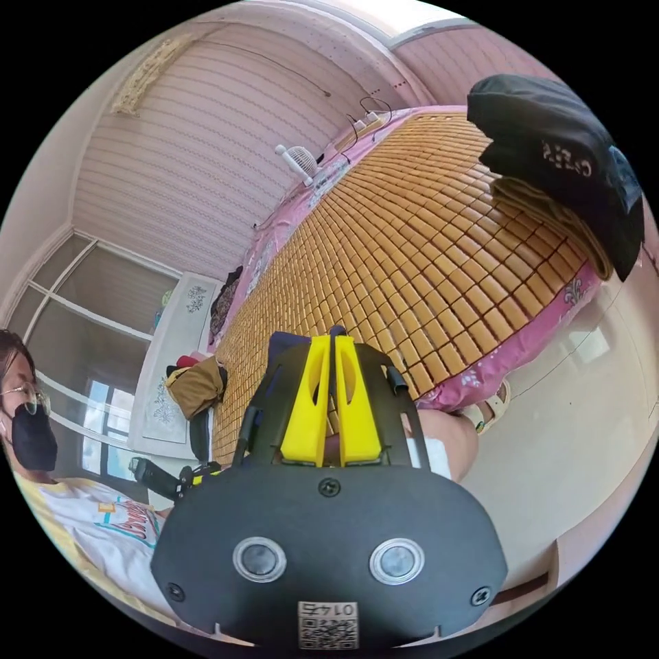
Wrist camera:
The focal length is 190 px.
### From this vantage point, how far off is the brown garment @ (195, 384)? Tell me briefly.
The range from the camera to the brown garment @ (195, 384) is 87.2 cm.

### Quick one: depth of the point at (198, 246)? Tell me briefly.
The distance between the lens and the point at (198, 246) is 175.3 cm.

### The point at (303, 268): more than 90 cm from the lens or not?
no

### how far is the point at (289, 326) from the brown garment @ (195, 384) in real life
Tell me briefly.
The Euclidean distance from the brown garment @ (195, 384) to the point at (289, 326) measures 73.9 cm.

